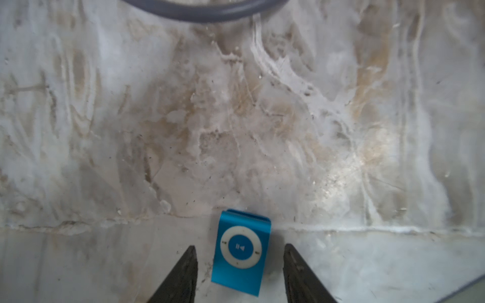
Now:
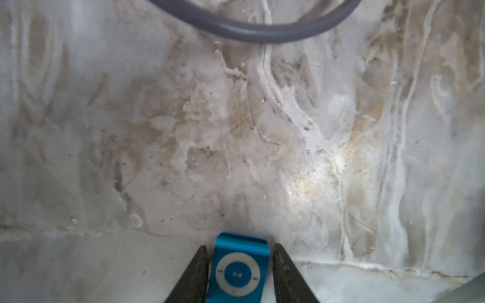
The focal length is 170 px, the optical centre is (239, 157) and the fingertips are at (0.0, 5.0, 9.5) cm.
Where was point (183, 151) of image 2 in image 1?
[196, 138]
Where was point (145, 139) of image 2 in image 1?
[164, 133]
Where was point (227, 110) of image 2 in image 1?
[229, 93]
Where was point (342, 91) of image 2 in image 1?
[339, 48]
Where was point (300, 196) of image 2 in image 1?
[312, 163]
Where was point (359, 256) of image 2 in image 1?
[389, 219]
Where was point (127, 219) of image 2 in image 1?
[158, 205]
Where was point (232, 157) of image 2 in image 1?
[239, 135]
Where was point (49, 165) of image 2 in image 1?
[96, 168]
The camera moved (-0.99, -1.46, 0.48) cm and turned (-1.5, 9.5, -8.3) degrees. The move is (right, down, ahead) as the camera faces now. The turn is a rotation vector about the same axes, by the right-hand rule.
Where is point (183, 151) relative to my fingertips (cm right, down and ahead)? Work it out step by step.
Match in image 1: (196, 138)
Lens distortion: small
With the camera's turn undone = (196, 138) rotated by (1.5, -9.5, 8.3) degrees = (168, 124)
Disparity in y = 124 − 151 = -27 px
Pixels from centre = 124 − 157 = -33 px
Depth = (focal length × move down − pixels from centre × move ahead) ÷ disparity = (170 × (-1.46) − (-33) × 0.48) ÷ (-27) = (-248.2 − (-15.84)) ÷ (-27) = -232.36 ÷ (-27) = 8.6 cm
Right of the camera = (x − centre x) × depth ÷ focal length = (183 − 239) × 8.6 ÷ 170 = -2.8 cm
Down from the camera = (y − centre y) × depth ÷ focal length = (151 − 157) × 8.6 ÷ 170 = -0.3 cm
From the fingertips = (right, down, depth) − fingertips = (-2.8, -0.3, 8.6) − (0.0, 5.0, 9.5) = (-2.8, -5.3, -0.9) cm
Is that point where the fingertips would close? no
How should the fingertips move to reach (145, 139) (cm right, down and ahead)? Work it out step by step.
Match in image 1: (164, 133)
Lens distortion: small
With the camera's turn undone = (164, 133) rotated by (1.5, -9.5, 8.3) degrees = (132, 112)
Disparity in y = 112 − 139 = -27 px
Pixels from centre = 112 − 157 = -45 px
Depth = (focal length × move down − pixels from centre × move ahead) ÷ disparity = (170 × (-1.46) − (-45) × 0.48) ÷ (-27) = (-248.2 − (-21.6)) ÷ (-27) = -226.6 ÷ (-27) = 8.4 cm
Right of the camera = (x − centre x) × depth ÷ focal length = (145 − 239) × 8.4 ÷ 170 = -4.6 cm
Down from the camera = (y − centre y) × depth ÷ focal length = (139 − 157) × 8.4 ÷ 170 = -0.9 cm
From the fingertips = (right, down, depth) − fingertips = (-4.6, -0.9, 8.4) − (0.0, 5.0, 9.5) = (-4.6, -5.9, -1.1) cm
Is that point where the fingertips would close? no
